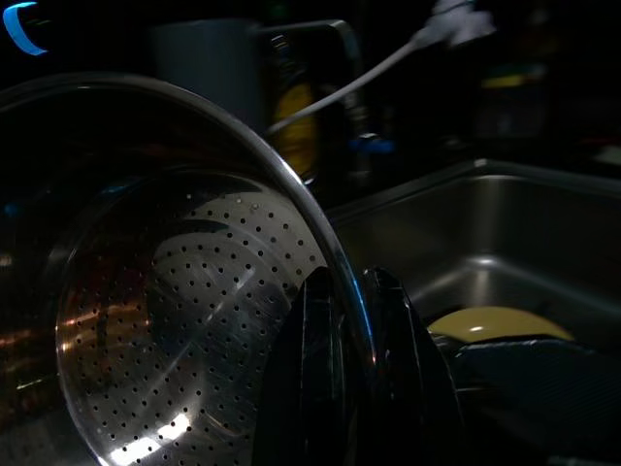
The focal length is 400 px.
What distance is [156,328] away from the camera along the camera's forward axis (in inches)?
5.80

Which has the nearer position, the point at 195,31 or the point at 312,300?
the point at 312,300

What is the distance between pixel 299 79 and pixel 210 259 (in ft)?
1.44

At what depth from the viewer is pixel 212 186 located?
136mm

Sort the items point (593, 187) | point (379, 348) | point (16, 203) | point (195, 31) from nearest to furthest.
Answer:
point (379, 348)
point (16, 203)
point (195, 31)
point (593, 187)

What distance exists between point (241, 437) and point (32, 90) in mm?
118

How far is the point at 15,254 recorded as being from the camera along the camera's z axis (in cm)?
13.8

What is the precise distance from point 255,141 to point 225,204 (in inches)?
2.49

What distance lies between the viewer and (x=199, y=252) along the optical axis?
0.461ft

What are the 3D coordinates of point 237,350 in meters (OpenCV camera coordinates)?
(-0.026, 0.042, 0.134)

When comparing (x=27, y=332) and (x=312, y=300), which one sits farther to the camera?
(x=27, y=332)

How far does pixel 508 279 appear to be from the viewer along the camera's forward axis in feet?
2.13

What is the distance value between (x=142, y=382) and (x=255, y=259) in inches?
2.62

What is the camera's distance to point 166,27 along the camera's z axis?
0.40 meters

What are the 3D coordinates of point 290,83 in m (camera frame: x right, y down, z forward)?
(-0.029, -0.188, 0.523)

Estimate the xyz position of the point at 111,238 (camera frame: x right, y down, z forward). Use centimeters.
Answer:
(-7.5, 0.4, 14.8)

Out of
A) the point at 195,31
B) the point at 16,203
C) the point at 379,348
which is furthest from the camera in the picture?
the point at 195,31

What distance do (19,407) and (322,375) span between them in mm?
137

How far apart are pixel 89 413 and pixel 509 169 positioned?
0.63 metres

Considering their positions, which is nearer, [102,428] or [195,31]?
[102,428]

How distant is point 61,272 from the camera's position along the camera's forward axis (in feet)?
0.49

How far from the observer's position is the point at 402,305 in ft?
0.26

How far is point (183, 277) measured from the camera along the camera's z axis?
0.14 metres
